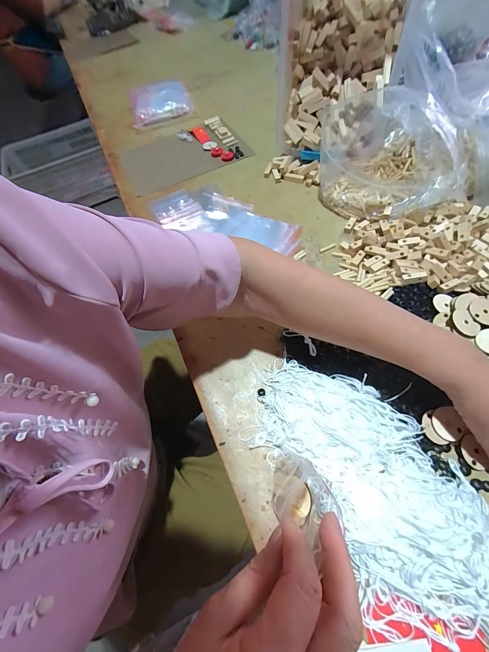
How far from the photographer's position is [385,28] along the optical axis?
1.470 feet

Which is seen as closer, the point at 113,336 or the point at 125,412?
the point at 113,336

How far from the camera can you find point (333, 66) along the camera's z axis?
1.627ft

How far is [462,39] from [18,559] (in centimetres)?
115.4

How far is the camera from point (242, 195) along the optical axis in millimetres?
573

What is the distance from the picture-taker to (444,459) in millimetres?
276

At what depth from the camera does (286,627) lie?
4.85 inches

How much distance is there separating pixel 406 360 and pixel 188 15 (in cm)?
223.8

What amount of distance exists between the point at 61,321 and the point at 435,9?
3.376 ft

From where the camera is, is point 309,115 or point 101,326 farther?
point 309,115

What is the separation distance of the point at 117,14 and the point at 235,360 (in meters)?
1.548

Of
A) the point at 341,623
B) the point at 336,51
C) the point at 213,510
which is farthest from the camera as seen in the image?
the point at 336,51

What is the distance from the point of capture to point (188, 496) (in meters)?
0.392

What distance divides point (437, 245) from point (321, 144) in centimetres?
30.2

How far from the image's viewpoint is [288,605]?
0.129m

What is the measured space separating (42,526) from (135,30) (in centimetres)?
168.9

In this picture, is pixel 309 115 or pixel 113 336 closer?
pixel 113 336

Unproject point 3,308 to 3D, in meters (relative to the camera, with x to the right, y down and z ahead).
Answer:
(-0.154, -0.011, 0.167)

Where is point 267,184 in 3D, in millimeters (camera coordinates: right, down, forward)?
(50, -306, 559)

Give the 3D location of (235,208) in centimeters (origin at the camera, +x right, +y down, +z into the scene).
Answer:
(-1.8, -23.0, 50.6)

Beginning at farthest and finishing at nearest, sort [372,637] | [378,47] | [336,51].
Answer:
[336,51] > [378,47] > [372,637]

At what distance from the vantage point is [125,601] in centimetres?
32.6

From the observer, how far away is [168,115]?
2.283ft
